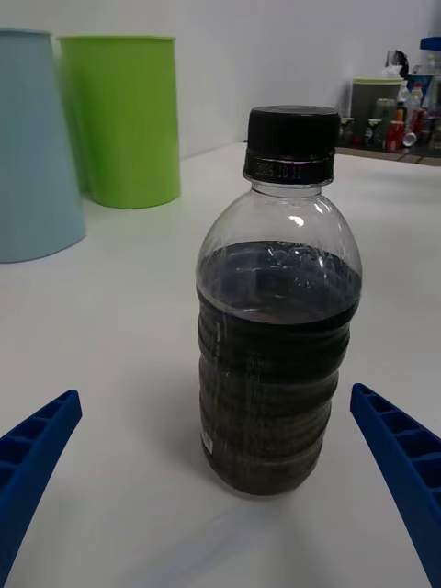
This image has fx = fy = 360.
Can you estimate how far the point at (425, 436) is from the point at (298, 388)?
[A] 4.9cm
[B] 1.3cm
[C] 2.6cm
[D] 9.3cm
A
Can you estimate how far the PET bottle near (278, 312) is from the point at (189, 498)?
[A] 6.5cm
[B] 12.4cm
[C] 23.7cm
B
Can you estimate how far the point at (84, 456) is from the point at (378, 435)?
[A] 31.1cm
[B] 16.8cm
B
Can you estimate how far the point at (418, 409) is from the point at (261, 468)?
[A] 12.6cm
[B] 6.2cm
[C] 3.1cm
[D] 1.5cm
A
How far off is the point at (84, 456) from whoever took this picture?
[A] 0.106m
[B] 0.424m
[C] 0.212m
C
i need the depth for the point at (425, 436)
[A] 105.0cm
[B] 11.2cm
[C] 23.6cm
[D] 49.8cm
B
